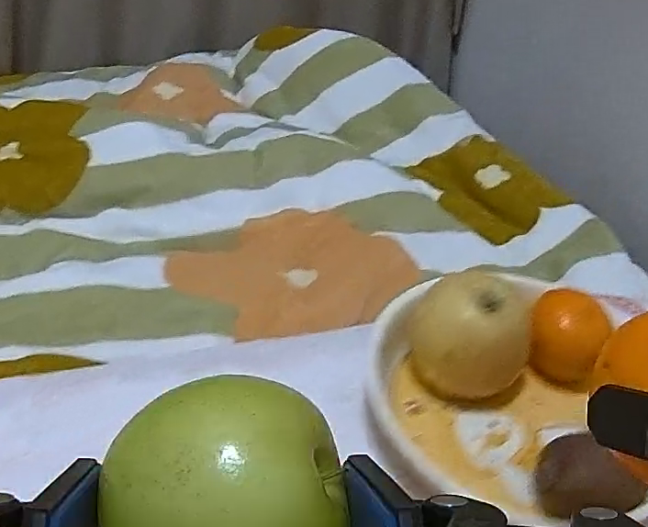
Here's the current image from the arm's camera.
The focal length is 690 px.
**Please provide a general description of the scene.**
A gripper holds a green apple in the foreground, beside a plate of assorted fruit. Behind them lies bedding with green and white stripes and large flowers, with a plain grey surface to the right.

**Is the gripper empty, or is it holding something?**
Holding something

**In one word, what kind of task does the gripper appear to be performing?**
Grasping

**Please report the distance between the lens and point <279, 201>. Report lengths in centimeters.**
87.3 cm

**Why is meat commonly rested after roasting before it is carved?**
Resting helps the meat retain its juices when it is cut.

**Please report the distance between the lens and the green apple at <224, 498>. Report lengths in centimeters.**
11.8 cm

